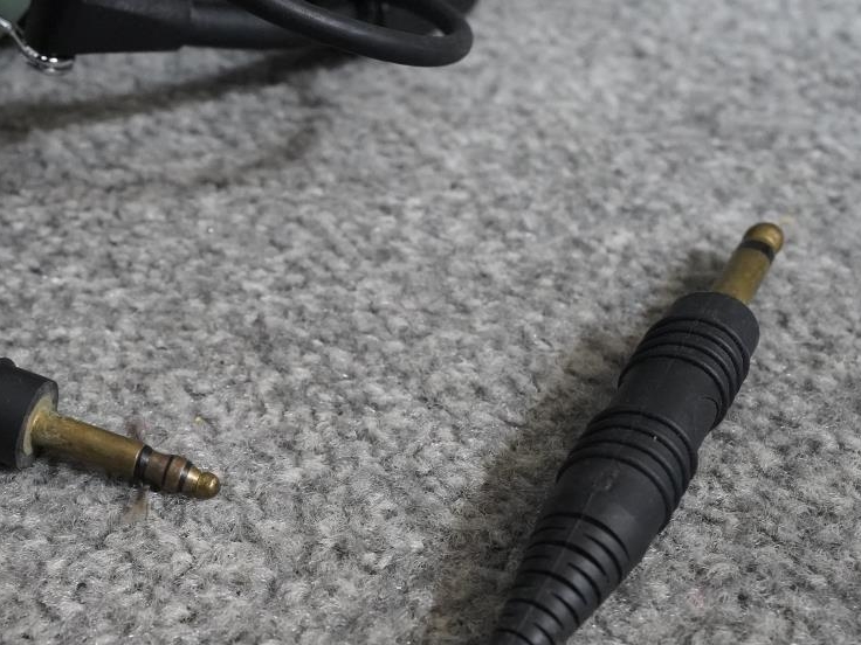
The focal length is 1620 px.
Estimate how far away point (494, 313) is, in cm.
25.6
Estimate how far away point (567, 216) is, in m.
0.274
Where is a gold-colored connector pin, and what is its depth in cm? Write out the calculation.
Location: (119, 456)
Edges: (32, 424), (220, 491)
Apparent span = √((220 - 32)² + (491 - 424)²) = 200 px
True span ≈ 2.7 cm
Depth = focal length × true span / apparent span = 1620 × 2.7 / 200 = 21.9 cm
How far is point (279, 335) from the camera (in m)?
0.251
